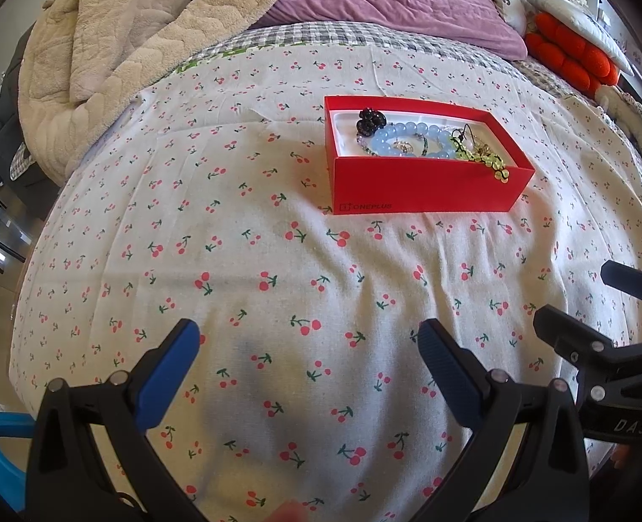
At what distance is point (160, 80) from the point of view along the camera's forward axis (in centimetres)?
32.6

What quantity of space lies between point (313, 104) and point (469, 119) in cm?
17.8

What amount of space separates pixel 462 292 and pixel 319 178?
0.151 meters

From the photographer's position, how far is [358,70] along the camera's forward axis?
1.018 ft

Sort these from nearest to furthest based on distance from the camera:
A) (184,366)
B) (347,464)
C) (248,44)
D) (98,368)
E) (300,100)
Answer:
(184,366) < (347,464) < (98,368) < (300,100) < (248,44)

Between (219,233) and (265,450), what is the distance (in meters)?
0.157

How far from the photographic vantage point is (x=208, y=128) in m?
0.258

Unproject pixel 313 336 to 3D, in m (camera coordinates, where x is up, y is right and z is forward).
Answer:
(-0.046, -0.005, 0.156)

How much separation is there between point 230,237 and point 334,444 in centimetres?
15.9

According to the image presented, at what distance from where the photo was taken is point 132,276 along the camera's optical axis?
177 millimetres

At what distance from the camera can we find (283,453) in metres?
0.120

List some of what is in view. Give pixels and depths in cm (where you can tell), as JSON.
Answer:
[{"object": "red box", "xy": [424, 189], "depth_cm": 17.8}, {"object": "green bead string", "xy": [493, 165]}, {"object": "pale blue bead bracelet", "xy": [410, 140]}, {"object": "beige quilted blanket", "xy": [106, 57]}]

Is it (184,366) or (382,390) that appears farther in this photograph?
(382,390)

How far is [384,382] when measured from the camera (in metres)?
0.142

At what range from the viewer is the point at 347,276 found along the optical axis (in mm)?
177

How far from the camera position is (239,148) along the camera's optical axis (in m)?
0.231

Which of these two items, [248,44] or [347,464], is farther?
[248,44]

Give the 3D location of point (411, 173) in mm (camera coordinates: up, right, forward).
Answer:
(59, 63, 164)
